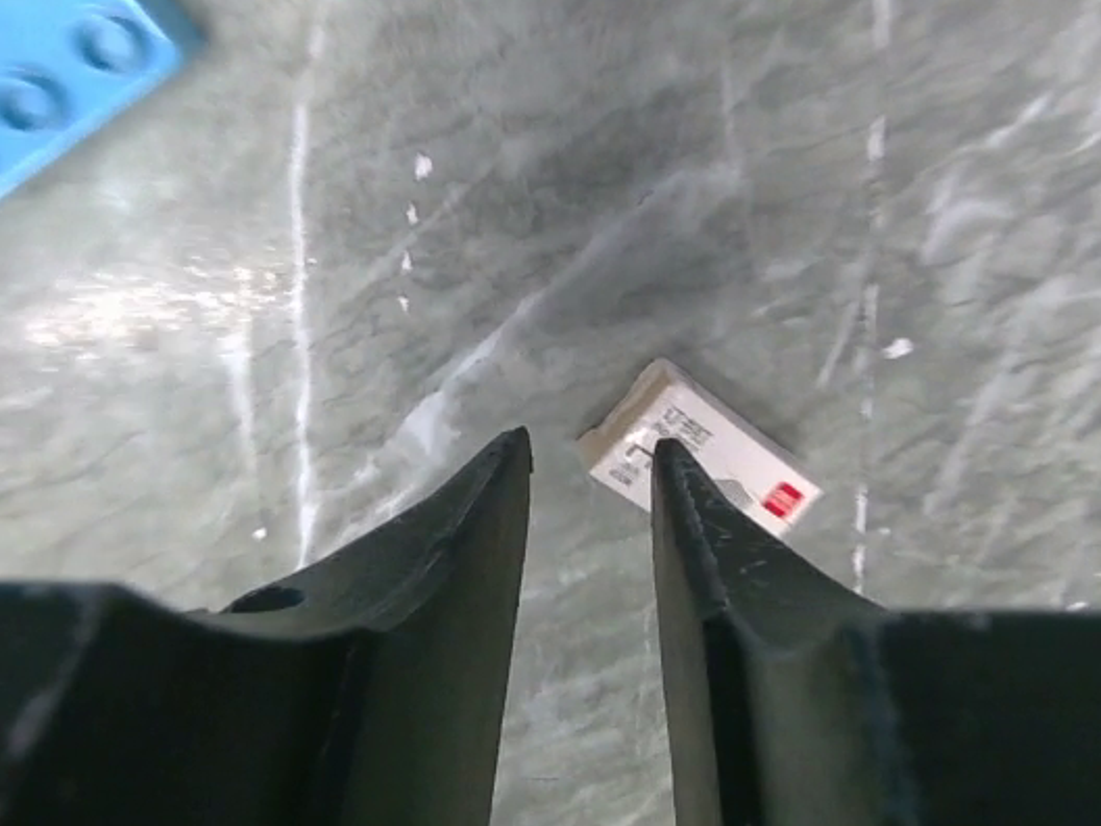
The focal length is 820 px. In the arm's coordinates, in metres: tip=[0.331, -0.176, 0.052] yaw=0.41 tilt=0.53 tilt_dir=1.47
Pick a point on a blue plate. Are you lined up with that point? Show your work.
Blue plate: at (71, 30)
Spot straight below the gripper: (546, 351)
Error right in the image ≈ -0.075 m
Error up in the image ≈ 0.072 m
Image right, in the arm's axes = (cos(yaw), sin(yaw)) = (cos(0.41), sin(0.41)) = (0.917, 0.399)
Image up, in the arm's axes = (-sin(yaw), cos(yaw)) = (-0.399, 0.917)
Move = error right × image right + error up × image up = -0.075 × (0.917, 0.399) + 0.072 × (-0.399, 0.917) = (-0.098, 0.036) m
New position = tip + move = (0.331, -0.176) + (-0.098, 0.036) = (0.233, -0.140) m
Length of the move = √((-0.098)² + 0.036²) = 0.104 m
Lined up (within 0.02 m)? 0.104 ≥ 0.02, so no
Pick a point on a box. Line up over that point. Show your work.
Box: at (664, 405)
Spot straight below the gripper: (546, 351)
Error right in the image ≈ 0.025 m
Error up in the image ≈ -0.009 m
Image right, in the arm's axes = (cos(yaw), sin(yaw)) = (cos(0.41), sin(0.41)) = (0.917, 0.399)
Image up, in the arm's axes = (-sin(yaw), cos(yaw)) = (-0.399, 0.917)
Move = error right × image right + error up × image up = 0.025 × (0.917, 0.399) + (-0.009) × (-0.399, 0.917) = (0.027, 0.002) m
New position = tip + move = (0.331, -0.176) + (0.027, 0.002) = (0.358, -0.174) m
Length of the move = √(0.027² + 0.002²) = 0.027 m
Lined up to begin with (within 0.02 m)? 0.027 ≥ 0.02, so no
